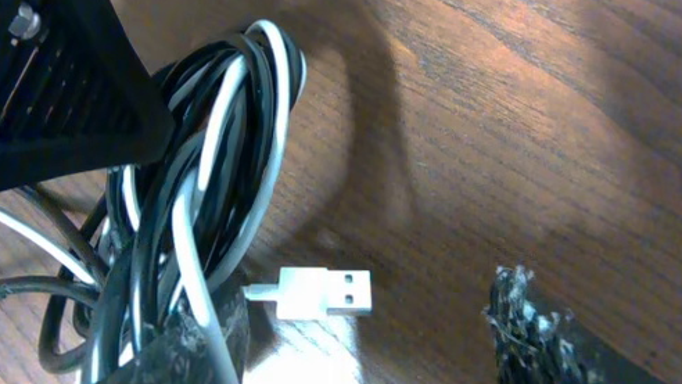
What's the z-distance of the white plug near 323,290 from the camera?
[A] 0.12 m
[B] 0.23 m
[A]
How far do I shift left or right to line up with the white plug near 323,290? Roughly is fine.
0.01 m to the left.
